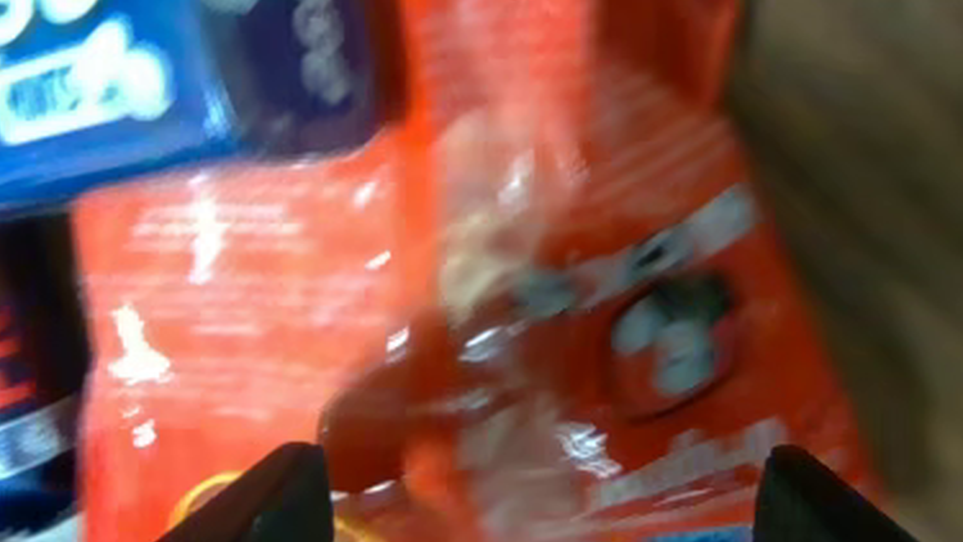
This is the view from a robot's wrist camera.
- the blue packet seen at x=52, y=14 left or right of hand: left
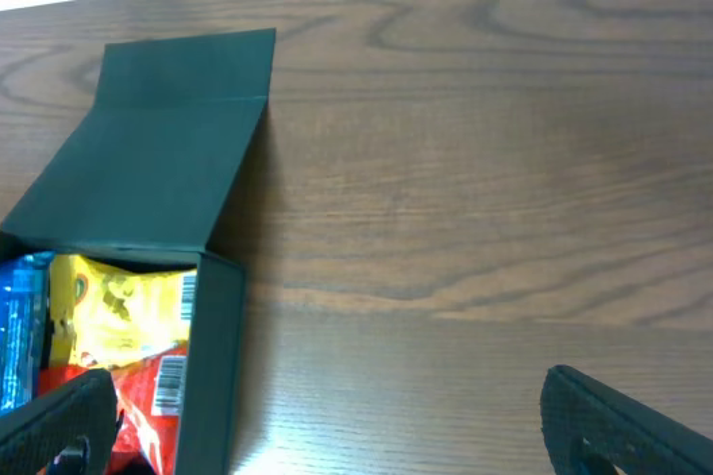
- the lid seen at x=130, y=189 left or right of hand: left
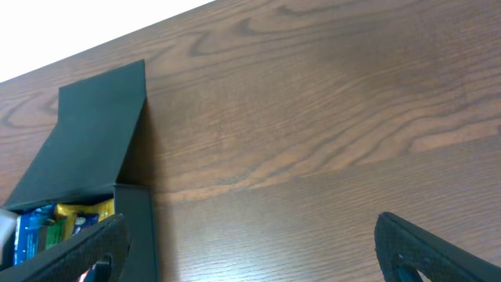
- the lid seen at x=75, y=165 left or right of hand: left
